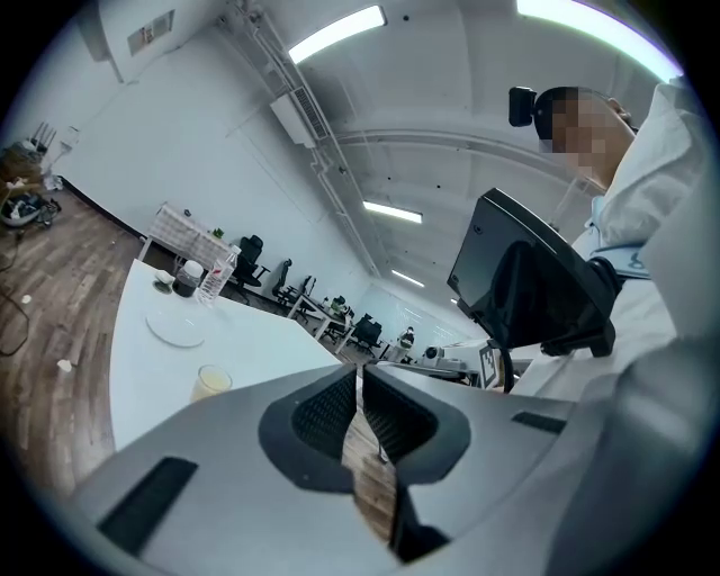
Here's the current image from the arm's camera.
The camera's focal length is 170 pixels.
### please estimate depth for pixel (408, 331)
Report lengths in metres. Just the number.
4.24

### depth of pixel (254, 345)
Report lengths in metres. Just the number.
0.48

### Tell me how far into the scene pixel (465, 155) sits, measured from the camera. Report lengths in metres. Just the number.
1.80

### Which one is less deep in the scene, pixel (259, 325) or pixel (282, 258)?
pixel (259, 325)

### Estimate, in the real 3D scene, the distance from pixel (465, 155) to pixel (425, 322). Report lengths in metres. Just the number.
4.67

